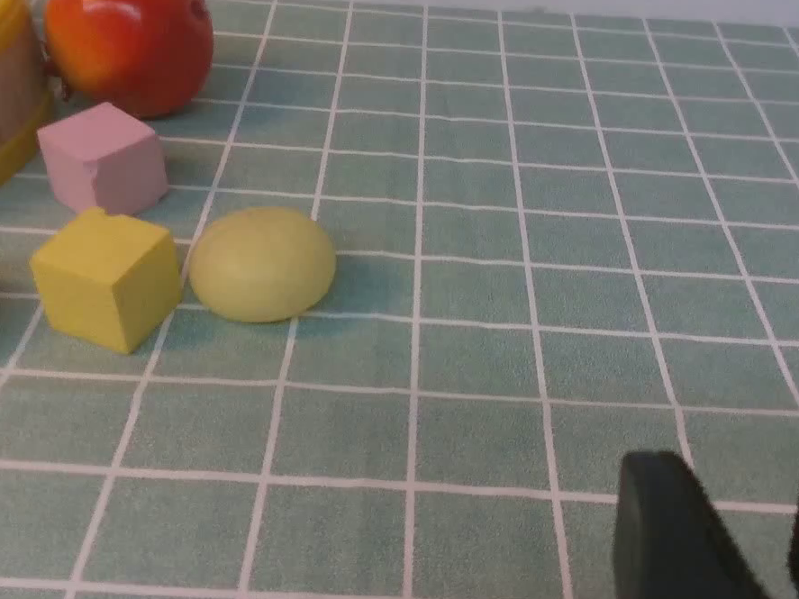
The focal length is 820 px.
**Suppose the image were accidentally flipped horizontally. Would the yellow cube at x=105, y=267 then show up to the right or left of the yellow-green bun?
1) right 2) left**
1)

**If the yellow cube at x=105, y=267 tows the yellow-green bun behind it, which way is the pair heading in the image, right or left?
1) right 2) left**
2)

